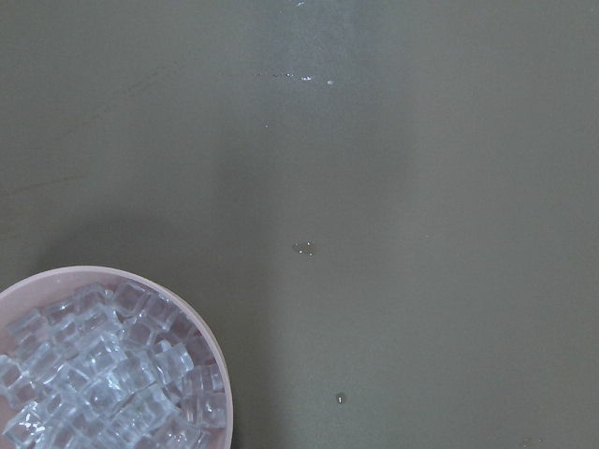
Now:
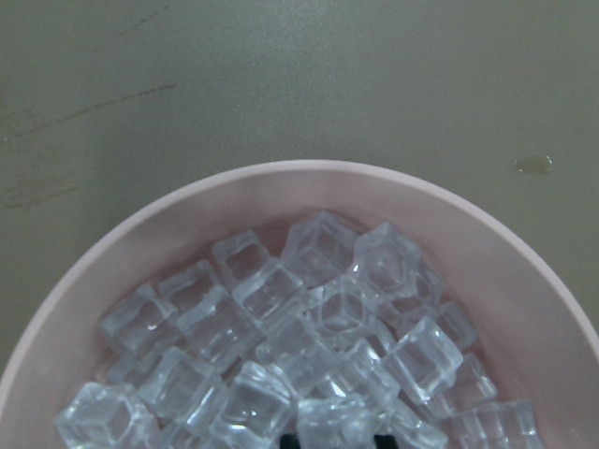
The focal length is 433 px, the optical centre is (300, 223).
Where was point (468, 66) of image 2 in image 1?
[272, 179]
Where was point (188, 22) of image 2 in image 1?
[96, 135]
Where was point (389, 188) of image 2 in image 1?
[140, 282]
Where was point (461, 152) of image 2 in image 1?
[258, 236]
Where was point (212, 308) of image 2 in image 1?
[66, 325]
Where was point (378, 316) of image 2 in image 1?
[151, 340]
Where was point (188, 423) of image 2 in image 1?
[45, 382]
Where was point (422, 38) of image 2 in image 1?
[245, 157]
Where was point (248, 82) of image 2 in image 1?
[129, 178]
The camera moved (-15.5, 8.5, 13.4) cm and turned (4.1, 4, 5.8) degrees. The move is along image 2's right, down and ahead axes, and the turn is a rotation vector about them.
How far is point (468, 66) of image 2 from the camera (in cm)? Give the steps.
In image 1: (272, 179)
Lens distortion: small
Corrected for the turn = (272, 179) rotated by (-4.1, -4, -5.8) degrees = (239, 214)
Disparity in x = 239 - 468 = -229 px
Pixels from centre = 239 - 300 = -61 px
Depth = (focal length × move right - pixels from centre × move ahead) / disparity = (433 × (-15.5) - (-61) × 13.4) / (-229) = (-6711.5 - (-817.4)) / (-229) = -5894.1 / (-229) = 25.7 cm
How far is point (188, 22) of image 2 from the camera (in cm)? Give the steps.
In image 1: (96, 135)
Lens distortion: small
Corrected for the turn = (96, 135) rotated by (-4.1, -4, -5.8) degrees = (54, 187)
Disparity in y = 187 - 22 = 165 px
Pixels from centre = 187 - 223 = -36 px
Depth = (focal length × move down - pixels from centre × move ahead) / disparity = (433 × 8.5 - (-36) × 13.4) / 165 = (3680.5 - (-482.4)) / 165 = 4162.9 / 165 = 25.2 cm
